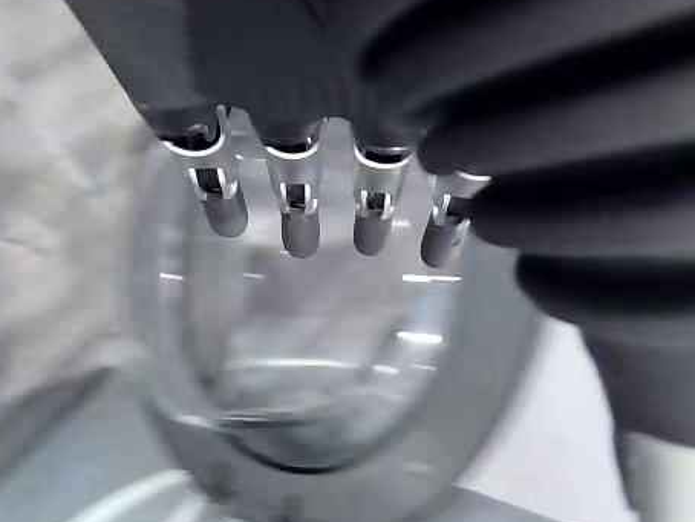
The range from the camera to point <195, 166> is 5.5 inches.
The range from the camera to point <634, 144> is 2.6 inches.
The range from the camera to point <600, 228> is 3.0 inches.
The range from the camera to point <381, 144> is 5.8 inches.
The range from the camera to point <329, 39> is 2.8 inches.
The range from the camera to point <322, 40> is 2.9 inches.
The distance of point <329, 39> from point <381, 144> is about 3.1 inches.
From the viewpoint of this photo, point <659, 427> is 4.4 inches away.
